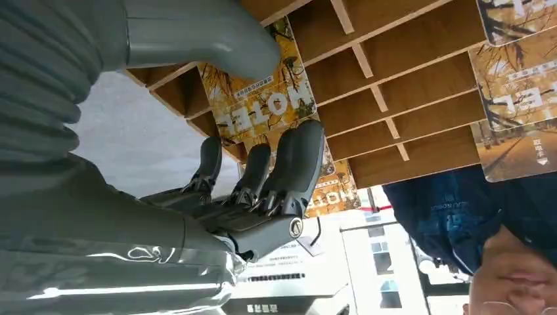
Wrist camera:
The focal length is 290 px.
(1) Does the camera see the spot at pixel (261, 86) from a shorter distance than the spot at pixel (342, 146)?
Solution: yes
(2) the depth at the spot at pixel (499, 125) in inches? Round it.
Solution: roughly 5 in
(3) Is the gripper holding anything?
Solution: No, the robot hand's fingers are open and nothing is in their grasp.
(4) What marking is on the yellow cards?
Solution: They have large pale capital letters printed over a yellow and dark patterned picture.
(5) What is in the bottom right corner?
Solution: It is a person's face, seen upside down.
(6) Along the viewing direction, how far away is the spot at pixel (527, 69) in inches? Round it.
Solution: roughly 5 in
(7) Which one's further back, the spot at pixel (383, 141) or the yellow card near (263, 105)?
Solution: the spot at pixel (383, 141)
